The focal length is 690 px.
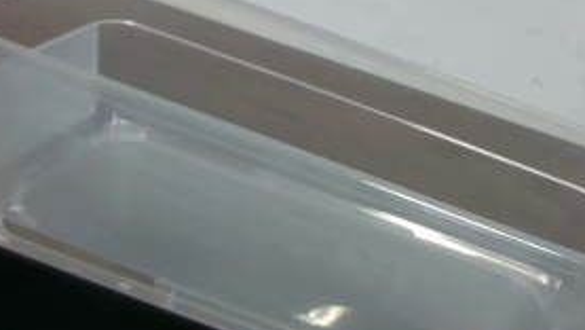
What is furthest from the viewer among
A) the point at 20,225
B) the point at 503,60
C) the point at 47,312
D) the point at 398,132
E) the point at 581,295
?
the point at 503,60

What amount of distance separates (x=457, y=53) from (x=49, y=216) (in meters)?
0.360

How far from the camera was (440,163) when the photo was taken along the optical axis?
40.0 centimetres

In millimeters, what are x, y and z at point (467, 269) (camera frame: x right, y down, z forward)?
(76, 45, 288)

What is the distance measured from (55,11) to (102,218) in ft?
0.363

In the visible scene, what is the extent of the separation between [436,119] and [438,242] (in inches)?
4.83

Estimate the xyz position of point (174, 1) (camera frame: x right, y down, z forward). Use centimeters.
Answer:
(-6.4, -9.2, 41.5)

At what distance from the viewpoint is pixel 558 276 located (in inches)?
10.45

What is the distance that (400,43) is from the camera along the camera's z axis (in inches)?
23.48

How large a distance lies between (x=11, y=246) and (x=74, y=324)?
0.303 feet

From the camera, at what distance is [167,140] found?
328mm

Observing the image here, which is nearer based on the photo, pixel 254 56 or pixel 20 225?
pixel 20 225

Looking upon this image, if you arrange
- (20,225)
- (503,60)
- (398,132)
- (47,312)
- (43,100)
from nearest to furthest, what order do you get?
(47,312)
(43,100)
(20,225)
(398,132)
(503,60)

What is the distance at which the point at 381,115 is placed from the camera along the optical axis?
15.78 inches

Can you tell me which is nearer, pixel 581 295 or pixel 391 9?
pixel 581 295

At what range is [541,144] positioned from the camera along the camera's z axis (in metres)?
0.369

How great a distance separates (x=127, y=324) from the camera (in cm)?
27.9

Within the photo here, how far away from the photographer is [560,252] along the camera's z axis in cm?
25.8

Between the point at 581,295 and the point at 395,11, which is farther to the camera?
the point at 395,11

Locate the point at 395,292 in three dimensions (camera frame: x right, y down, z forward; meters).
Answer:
(0.048, 0.058, 0.309)

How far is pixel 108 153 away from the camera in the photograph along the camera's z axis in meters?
0.346

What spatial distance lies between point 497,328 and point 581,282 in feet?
0.173

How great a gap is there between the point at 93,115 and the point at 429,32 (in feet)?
1.093
